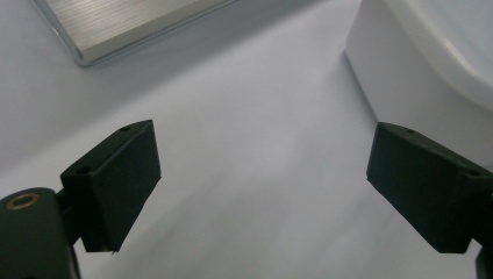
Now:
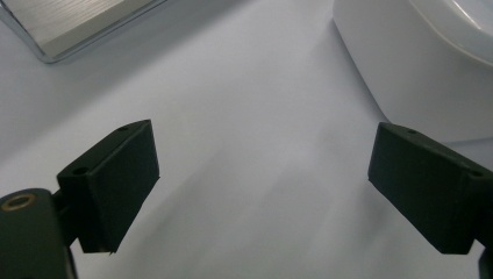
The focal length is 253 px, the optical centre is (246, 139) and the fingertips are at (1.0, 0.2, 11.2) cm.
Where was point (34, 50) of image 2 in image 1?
[74, 54]
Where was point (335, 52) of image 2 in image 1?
[345, 81]
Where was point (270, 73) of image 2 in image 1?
[285, 94]
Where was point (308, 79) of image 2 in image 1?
[320, 102]
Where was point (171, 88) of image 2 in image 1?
[196, 100]
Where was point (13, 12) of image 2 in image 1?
[58, 17]
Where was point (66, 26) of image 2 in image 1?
[105, 34]
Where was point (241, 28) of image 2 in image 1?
[261, 51]
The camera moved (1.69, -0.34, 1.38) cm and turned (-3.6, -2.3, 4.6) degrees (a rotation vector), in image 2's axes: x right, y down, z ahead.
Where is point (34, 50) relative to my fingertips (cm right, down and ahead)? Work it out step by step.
Match in image 1: (74, 54)
Lens distortion: small
Corrected for the turn = (74, 54) rotated by (3.6, 2.3, -4.6) degrees = (78, 52)
Shift in x = 78 − 34 = 44 px
Pixels from centre = 78 − 246 = -168 px
Depth = (focal length × move right − pixels from centre × move ahead) / shift = (253 × 1.69 − (-168) × 1.38) / 44 = (427.57 − (-231.84)) / 44 = 659.41 / 44 = 15.0 cm
Right of the camera = (x − centre x) × depth / focal length = (34 − 246) × 15.0 / 253 = -12.6 cm
Down from the camera = (y − centre y) × depth / focal length = (50 − 139) × 15.0 / 253 = -5.3 cm
From the fingertips = (right, down, depth) − fingertips = (-12.6, -5.3, 15.0) − (1.0, 0.2, 11.2) = (-13.6, -5.5, 3.8) cm
Between the fingers? no
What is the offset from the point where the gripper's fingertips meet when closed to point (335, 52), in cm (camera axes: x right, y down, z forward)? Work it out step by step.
Match in image 1: (345, 81)
Lens distortion: small
Corrected for the turn = (345, 81) rotated by (3.6, 2.3, -4.6) degrees = (353, 54)
Shift in x = 353 − 335 = 18 px
Pixels from centre = 353 − 246 = 107 px
Depth = (focal length × move right − pixels from centre × move ahead) / shift = (253 × 1.69 − 107 × 1.38) / 18 = (427.57 − 147.66) / 18 = 279.91 / 18 = 15.6 cm
Right of the camera = (x − centre x) × depth / focal length = (335 − 246) × 15.6 / 253 = 5.5 cm
Down from the camera = (y − centre y) × depth / focal length = (52 − 139) × 15.6 / 253 = -5.4 cm
From the fingertips = (right, down, depth) − fingertips = (5.5, -5.4, 15.6) − (1.0, 0.2, 11.2) = (4.5, -5.6, 4.4) cm
Between the fingers? no
